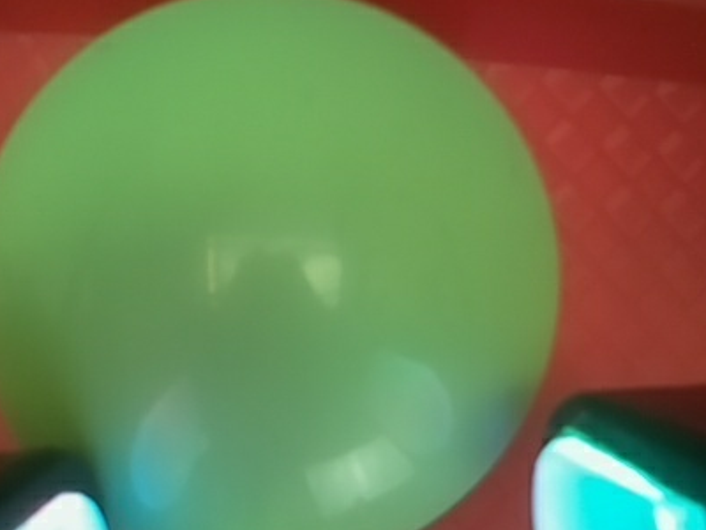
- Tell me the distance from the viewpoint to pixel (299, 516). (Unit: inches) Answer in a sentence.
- Pixel (299, 516) is at a depth of 2.5 in.
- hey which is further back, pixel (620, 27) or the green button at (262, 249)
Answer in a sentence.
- From the camera's viewpoint, the farther of pixel (620, 27) and the green button at (262, 249) is pixel (620, 27).
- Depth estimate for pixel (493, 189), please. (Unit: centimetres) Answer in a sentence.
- Pixel (493, 189) sits 7.1 cm from the camera.
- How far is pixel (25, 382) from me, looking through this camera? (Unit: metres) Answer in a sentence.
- Relative to the camera, pixel (25, 382) sits at a depth of 0.062 m.
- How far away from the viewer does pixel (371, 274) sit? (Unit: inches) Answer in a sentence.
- Relative to the camera, pixel (371, 274) sits at a depth of 2.6 in.
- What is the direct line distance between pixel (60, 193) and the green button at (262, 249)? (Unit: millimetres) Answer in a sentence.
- Measured in 3D, the distance from pixel (60, 193) to the green button at (262, 249) is 24 mm.
